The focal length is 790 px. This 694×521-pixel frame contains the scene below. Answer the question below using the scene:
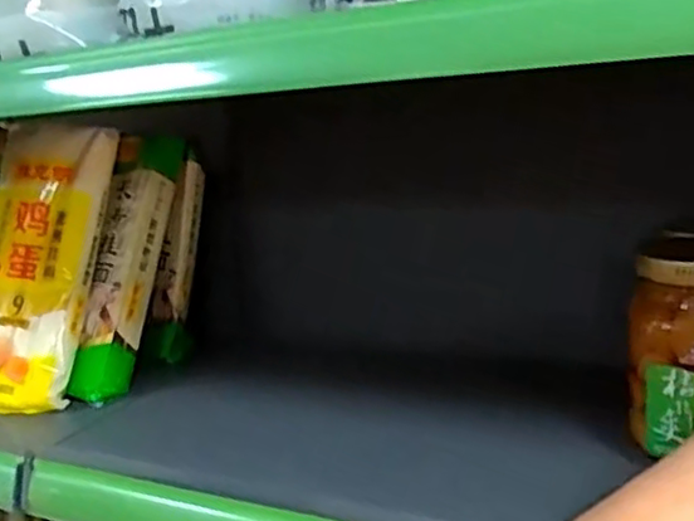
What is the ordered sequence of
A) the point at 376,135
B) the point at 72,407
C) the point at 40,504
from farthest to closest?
the point at 376,135, the point at 72,407, the point at 40,504

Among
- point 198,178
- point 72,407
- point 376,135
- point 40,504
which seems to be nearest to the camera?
point 40,504

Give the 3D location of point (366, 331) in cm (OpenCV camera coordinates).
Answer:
(2.2, 7.9, 88.0)

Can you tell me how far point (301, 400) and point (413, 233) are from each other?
222 millimetres

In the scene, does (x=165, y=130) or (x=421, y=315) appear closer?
(x=165, y=130)

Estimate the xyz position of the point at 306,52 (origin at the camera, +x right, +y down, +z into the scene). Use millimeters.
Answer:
(-21, -107, 409)

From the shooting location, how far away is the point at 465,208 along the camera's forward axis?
2.947 feet

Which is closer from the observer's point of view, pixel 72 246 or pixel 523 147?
pixel 72 246

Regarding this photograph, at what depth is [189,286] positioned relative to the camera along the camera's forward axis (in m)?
0.771

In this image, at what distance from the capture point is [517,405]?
0.928 metres

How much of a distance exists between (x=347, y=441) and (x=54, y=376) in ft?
1.106

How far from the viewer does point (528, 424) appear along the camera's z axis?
0.931 meters

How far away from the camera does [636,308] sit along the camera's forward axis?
48.5 cm

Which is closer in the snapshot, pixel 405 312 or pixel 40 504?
pixel 40 504

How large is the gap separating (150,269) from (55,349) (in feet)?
0.348

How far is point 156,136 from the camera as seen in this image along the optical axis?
0.718 metres

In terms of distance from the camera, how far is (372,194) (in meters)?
0.860

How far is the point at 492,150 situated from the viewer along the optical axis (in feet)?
2.925

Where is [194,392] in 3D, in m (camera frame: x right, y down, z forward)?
(-0.148, 0.128, 0.765)

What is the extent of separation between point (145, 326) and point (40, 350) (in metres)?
0.102

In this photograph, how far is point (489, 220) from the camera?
2.977 ft

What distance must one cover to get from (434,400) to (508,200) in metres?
0.244

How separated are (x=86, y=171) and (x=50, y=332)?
142 mm
